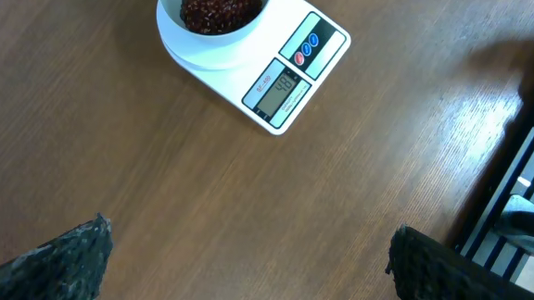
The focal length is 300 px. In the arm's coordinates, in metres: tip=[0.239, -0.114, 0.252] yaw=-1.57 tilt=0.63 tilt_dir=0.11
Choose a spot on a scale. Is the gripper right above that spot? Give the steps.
Scale: pixel (266, 71)
Going straight down, the gripper lands at: (272, 199)
Gap right in the picture ≈ -0.007 m
Gap up in the picture ≈ 0.148 m
Picture right, in the arm's axes = (cos(yaw), sin(yaw)) = (cos(-1.57), sin(-1.57)) = (0.001, -1.000)
Picture up, in the arm's axes = (-sin(yaw), cos(yaw)) = (1.000, 0.001)
Move = gap right × picture right + gap up × picture up = -0.007 × (0.001, -1.000) + 0.148 × (1.000, 0.001) = (0.148, 0.007) m
New position = tip + move = (0.239, -0.114) + (0.148, 0.007) = (0.387, -0.107) m
Distance to move = √(0.148² + 0.007²) = 0.148 m
Lined up (within 0.02 m)? 0.148 ≥ 0.02, so no
